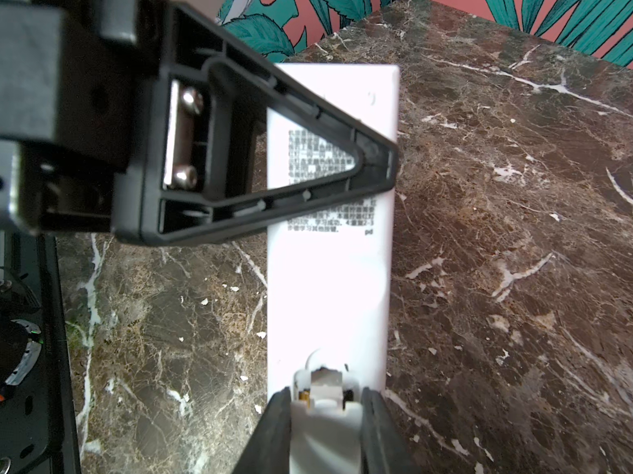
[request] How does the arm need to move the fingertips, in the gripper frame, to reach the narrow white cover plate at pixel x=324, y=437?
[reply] 0.0 inches right, 0.1 inches down and 0.3 inches back.
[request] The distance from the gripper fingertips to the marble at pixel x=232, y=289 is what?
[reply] Around 7.9 inches.
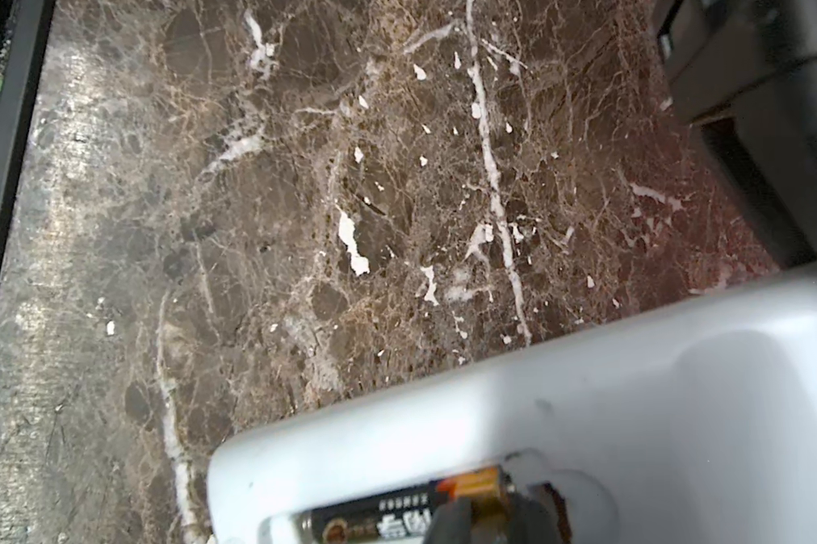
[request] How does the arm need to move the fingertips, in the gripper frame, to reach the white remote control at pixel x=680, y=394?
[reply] 1.3 inches right, 1.0 inches up and 0.2 inches forward.
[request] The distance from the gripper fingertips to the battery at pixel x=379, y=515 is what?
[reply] Around 0.8 inches.
